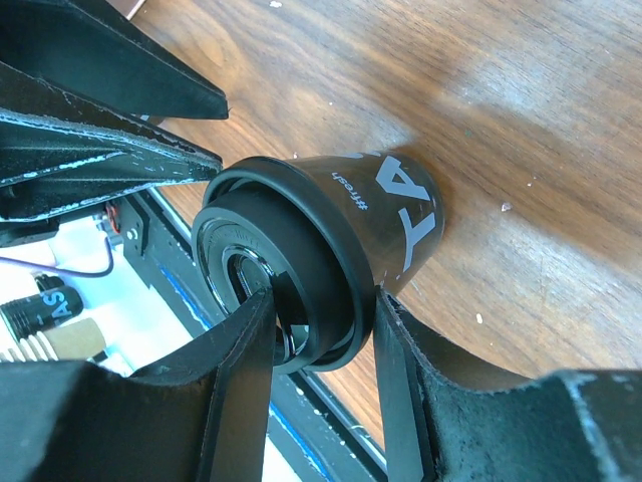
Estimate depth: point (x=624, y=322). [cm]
16.8 cm.

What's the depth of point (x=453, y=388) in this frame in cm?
5.6 cm.

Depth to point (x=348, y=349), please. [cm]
14.0 cm.

